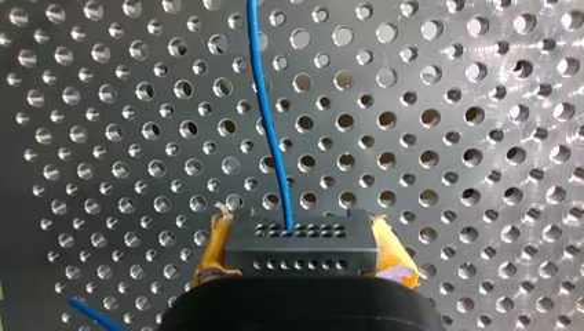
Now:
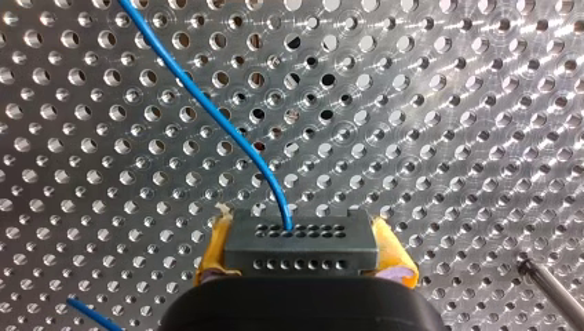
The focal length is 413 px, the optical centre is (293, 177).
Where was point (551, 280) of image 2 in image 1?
out of view
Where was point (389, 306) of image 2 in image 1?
on the gripper
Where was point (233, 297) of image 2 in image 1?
on the gripper
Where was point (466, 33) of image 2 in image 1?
out of view
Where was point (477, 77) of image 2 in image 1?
out of view
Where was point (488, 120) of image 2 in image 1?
out of view
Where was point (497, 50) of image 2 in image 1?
out of view
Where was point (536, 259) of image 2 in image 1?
out of view
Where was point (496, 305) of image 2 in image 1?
out of view
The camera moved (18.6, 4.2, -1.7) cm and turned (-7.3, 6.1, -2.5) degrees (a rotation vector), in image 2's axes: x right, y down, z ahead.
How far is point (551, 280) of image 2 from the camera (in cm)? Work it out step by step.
Match in image 1: out of view, so can't triangulate
Estimated depth ≈ 25.5 cm
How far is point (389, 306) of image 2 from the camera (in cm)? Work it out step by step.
Match in image 1: it moves with the camera, so can't triangulate
Estimated depth ≈ 8.2 cm
